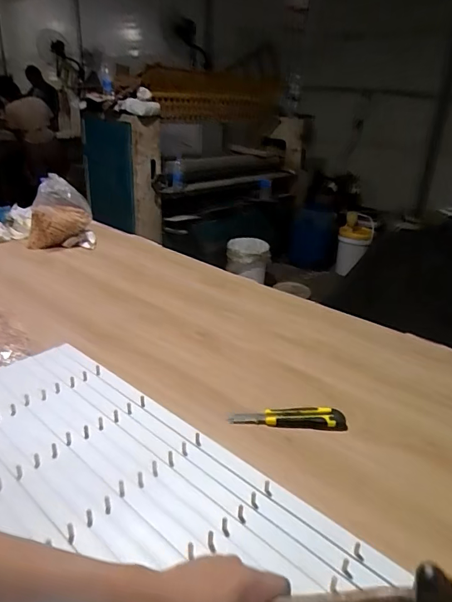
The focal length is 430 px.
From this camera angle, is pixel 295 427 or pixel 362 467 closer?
pixel 362 467

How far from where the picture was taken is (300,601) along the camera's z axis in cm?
33.8

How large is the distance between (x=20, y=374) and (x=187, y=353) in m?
0.340

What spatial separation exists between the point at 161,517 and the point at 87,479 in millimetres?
119

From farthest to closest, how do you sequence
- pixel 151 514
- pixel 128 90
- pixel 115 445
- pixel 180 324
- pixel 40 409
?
1. pixel 128 90
2. pixel 180 324
3. pixel 40 409
4. pixel 115 445
5. pixel 151 514

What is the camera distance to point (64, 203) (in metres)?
1.535

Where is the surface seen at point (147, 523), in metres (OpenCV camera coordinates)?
(-0.096, 0.273, 0.524)

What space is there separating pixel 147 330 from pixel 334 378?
45.0cm

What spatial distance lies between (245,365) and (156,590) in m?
0.615

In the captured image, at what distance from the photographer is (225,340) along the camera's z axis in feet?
3.373

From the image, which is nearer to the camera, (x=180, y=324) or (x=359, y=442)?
(x=359, y=442)

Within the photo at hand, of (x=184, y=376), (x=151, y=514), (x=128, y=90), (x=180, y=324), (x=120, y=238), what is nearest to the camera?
(x=151, y=514)

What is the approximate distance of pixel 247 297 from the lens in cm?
125.9

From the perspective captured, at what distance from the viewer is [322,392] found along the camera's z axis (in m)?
0.834

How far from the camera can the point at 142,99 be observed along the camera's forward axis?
89.26 inches

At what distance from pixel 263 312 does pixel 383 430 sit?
497 mm

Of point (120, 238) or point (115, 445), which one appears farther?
point (120, 238)

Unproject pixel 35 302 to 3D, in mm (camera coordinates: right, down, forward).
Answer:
(-504, 5, 1130)

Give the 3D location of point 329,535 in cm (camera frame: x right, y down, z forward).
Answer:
(12.4, 28.2, 51.4)

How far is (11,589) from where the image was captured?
12.69 inches

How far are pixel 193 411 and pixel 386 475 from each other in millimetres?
337

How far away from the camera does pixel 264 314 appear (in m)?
1.163

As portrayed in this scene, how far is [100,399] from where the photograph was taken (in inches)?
28.56
